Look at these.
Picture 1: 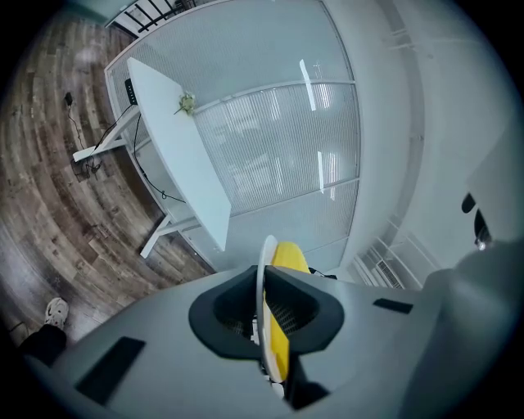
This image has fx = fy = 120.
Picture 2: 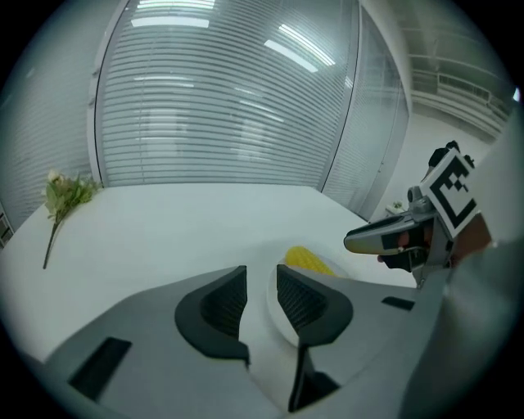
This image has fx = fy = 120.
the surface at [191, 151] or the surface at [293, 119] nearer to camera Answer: the surface at [191, 151]
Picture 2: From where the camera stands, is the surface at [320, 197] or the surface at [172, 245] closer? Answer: the surface at [172, 245]
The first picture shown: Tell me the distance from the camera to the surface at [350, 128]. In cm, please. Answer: 103.6 cm
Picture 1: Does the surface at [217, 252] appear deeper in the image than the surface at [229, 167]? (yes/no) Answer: yes
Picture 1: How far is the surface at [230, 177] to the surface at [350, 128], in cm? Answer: 140.4 cm
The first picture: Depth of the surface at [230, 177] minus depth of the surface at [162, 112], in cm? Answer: 72.9 cm
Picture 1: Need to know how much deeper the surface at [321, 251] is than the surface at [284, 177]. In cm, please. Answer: 84.4 cm
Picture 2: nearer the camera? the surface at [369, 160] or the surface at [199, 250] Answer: the surface at [199, 250]
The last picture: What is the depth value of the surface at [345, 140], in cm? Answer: 65.9 cm
